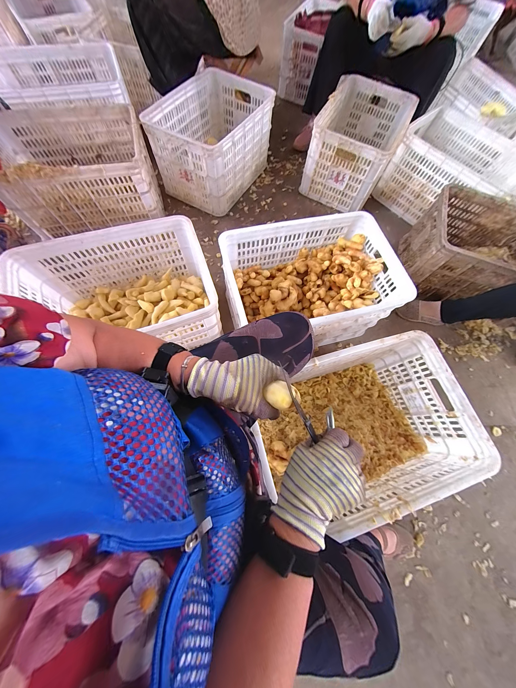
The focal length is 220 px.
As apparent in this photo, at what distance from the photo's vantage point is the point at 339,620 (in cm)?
29.9

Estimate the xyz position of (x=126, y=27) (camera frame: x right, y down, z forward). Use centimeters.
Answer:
(-67.6, -162.6, 112.4)

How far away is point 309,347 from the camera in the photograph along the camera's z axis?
0.42 metres

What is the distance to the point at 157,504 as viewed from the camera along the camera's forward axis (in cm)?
16.2

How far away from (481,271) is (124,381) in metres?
1.11

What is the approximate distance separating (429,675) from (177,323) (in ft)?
3.67

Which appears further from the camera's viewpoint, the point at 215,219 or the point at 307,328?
the point at 215,219

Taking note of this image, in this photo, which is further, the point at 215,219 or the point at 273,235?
the point at 215,219

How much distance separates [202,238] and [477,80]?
1764 mm

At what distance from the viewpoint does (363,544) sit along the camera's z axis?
481mm

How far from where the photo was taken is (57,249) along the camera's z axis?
0.62 meters

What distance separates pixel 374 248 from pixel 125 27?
5.784 ft

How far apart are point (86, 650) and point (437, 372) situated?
0.73 metres

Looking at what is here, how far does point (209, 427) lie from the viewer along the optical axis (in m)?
0.29

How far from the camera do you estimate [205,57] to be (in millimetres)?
1023

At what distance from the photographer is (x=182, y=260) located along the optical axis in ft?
2.70

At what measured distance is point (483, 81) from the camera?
1189mm

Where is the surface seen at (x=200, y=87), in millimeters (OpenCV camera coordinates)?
(-260, -1153, 983)

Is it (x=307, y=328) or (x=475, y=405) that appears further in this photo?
(x=475, y=405)

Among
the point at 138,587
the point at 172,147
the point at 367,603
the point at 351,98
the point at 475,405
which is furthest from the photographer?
the point at 351,98

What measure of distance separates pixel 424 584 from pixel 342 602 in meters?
0.57

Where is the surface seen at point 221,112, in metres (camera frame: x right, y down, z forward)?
(-0.187, -1.173, 1.108)

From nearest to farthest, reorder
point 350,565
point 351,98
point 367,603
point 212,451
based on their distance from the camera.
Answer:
point 212,451 < point 367,603 < point 350,565 < point 351,98
